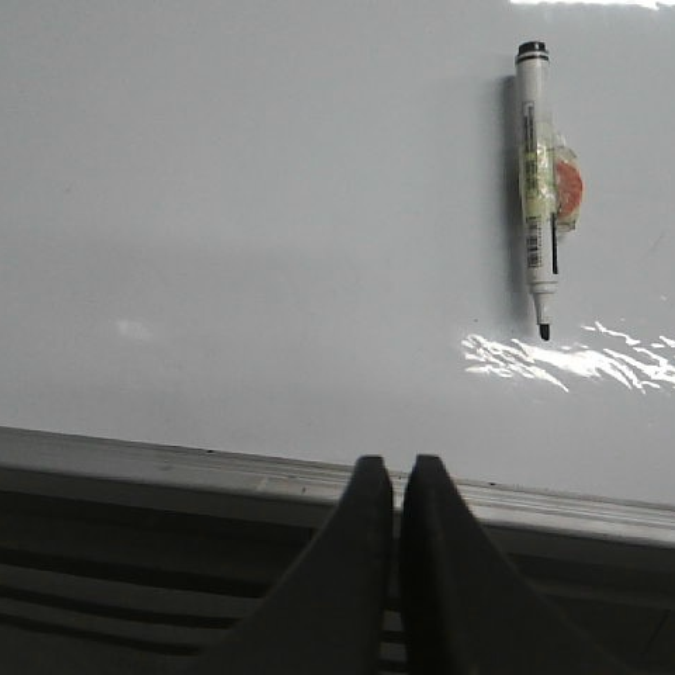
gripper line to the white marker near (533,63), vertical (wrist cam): Up: 0.065 m
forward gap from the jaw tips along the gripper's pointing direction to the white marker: 0.241 m
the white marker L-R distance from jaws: Right: 0.064 m
